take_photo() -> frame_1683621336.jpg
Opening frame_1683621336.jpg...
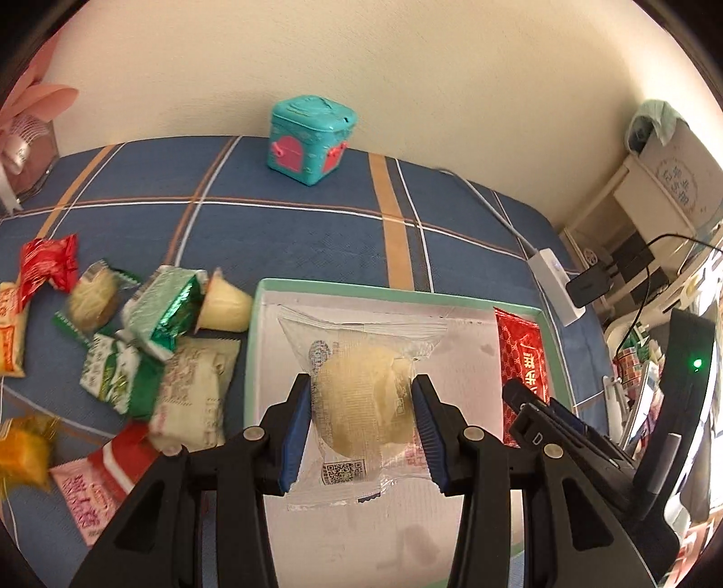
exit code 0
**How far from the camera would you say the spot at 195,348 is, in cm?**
~16.6cm

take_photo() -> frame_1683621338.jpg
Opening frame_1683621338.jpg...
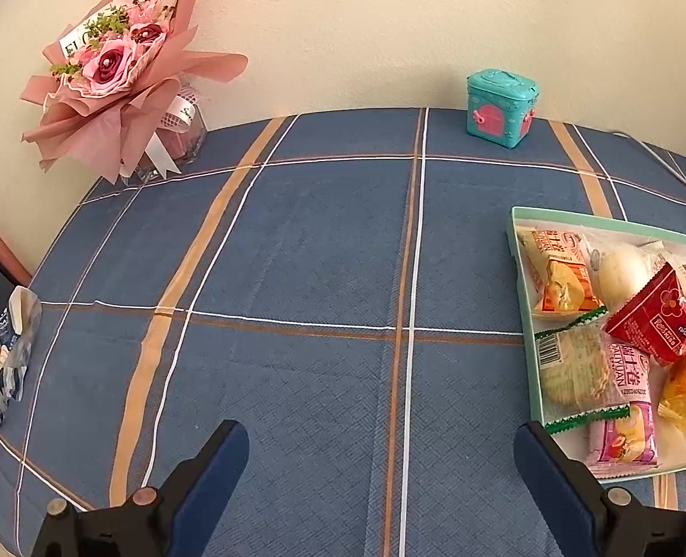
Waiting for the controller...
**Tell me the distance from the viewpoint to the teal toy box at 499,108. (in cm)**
~35.2cm

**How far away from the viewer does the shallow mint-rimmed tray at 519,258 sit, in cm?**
~24.1cm

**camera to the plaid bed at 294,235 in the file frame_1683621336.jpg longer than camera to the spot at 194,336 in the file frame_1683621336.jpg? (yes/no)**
yes

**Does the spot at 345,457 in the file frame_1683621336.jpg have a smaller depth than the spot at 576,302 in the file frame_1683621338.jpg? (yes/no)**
yes

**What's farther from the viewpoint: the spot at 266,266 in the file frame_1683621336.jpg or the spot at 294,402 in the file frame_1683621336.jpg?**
the spot at 266,266 in the file frame_1683621336.jpg

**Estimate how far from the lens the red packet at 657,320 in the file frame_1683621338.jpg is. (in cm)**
~15.6cm

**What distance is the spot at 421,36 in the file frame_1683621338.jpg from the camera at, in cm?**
~39.3cm

